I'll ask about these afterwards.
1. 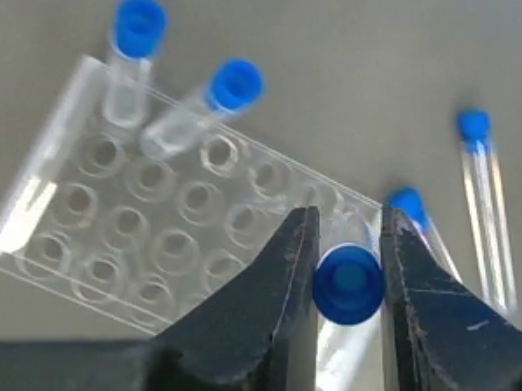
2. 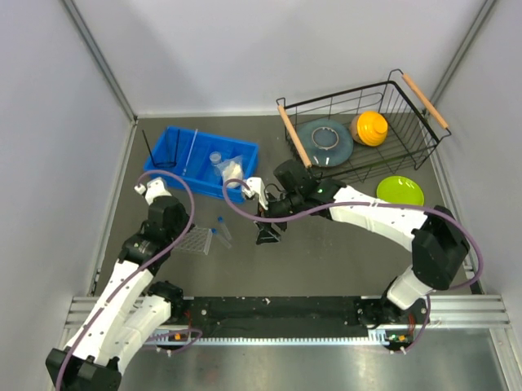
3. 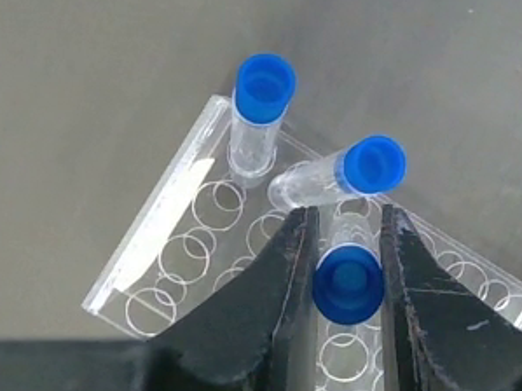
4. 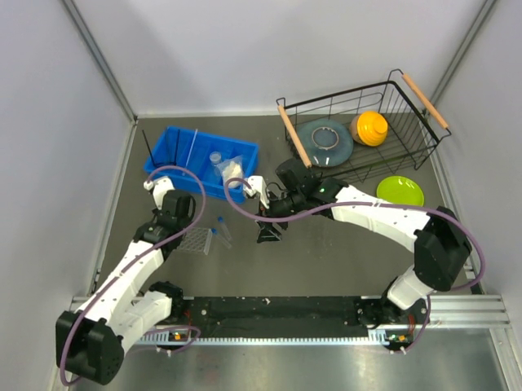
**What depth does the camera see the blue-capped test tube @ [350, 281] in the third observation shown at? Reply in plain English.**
It's roughly 133 millimetres from the lens.

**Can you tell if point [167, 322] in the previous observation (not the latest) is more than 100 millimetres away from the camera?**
Yes.

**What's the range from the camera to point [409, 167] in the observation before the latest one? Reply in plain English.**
It's about 232 millimetres away.

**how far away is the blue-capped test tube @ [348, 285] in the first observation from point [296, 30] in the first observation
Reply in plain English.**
Straight line: 172 millimetres.

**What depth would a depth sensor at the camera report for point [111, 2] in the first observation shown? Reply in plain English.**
Looks like 264 millimetres.

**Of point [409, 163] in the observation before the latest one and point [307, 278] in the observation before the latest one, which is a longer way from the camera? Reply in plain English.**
Point [409, 163] in the observation before the latest one lies farther out.

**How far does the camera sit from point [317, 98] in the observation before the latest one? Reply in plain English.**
Depth: 233 millimetres.

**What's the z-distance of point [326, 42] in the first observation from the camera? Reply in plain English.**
Depth: 275 millimetres.

